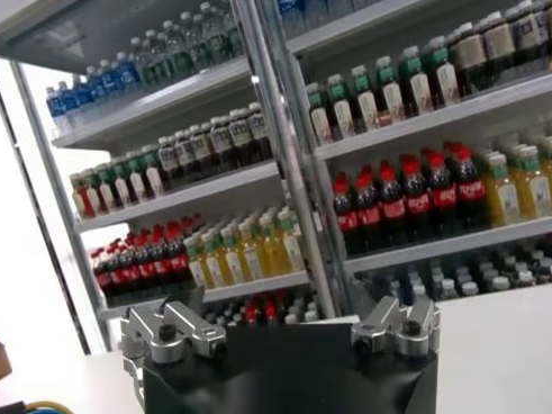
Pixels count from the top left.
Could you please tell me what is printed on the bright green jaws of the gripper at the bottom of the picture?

The gripper's jaws are not bright green; they are silver and black, and no printing can be made out on them.

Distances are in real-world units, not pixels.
Measure the straight-line distance from point x=425, y=18 to point x=175, y=180. Roughly is fine. Don't use digits.

Ninety-nine centimetres.

Not the pixel distance, the real one: how far is point x=454, y=340 from the drink shelves near x=410, y=146? Roughly is fine. Don't use digits.

Ninety-seven centimetres.

Of the drink shelves near x=410, y=146 and point x=463, y=243, which one is farther from the camera?

The drink shelves near x=410, y=146.

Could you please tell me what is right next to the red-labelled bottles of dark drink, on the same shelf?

Bottles of a yellow-orange drink are next to them on the same shelf.

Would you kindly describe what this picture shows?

A tilted view from a robot's wrist or hand-held gripper shows a black and silver gripper in front of tall metal-framed shelves filled with rows of bottled drinks.

